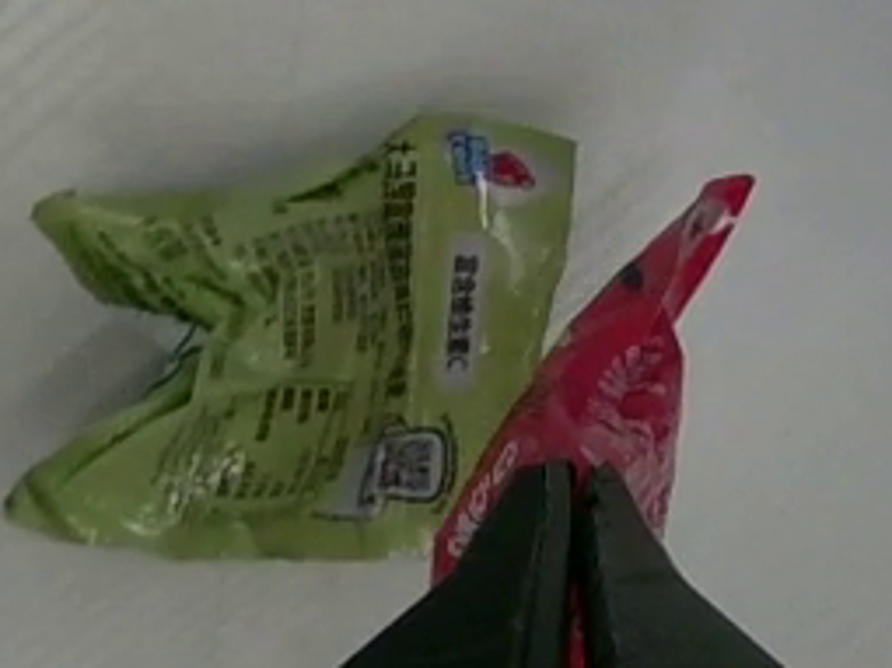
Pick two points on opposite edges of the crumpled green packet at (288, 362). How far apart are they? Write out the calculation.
Actual span ≈ 6.9 cm
Edges: (270, 556), (307, 173)
Span in the image = sqrt((307 - 270)^2 + (556 - 173)^2) = 385 px
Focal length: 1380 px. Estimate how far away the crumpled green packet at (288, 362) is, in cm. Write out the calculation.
Distance from the camera = focal length * actual span / span in the image = 1380 * 6.9 / 385 = 24.7 cm
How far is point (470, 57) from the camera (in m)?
0.257
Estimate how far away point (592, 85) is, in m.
0.265
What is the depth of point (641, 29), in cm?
26.6
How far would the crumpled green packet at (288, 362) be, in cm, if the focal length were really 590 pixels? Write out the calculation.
Distance from the camera = focal length * actual span / span in the image = 590 * 6.9 / 385 = 10.6 cm
